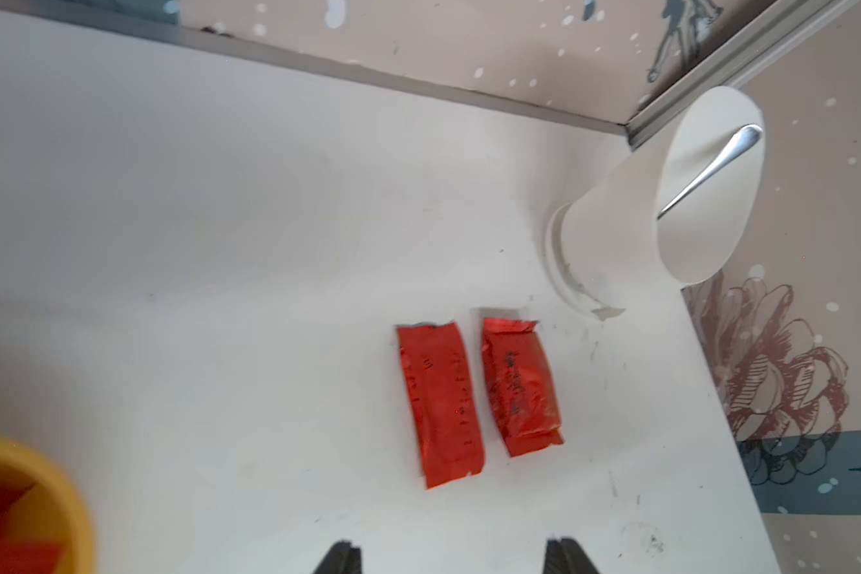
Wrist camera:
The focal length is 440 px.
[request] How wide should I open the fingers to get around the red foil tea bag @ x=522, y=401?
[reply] 5.5 cm
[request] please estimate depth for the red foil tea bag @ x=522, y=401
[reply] 34.0 cm
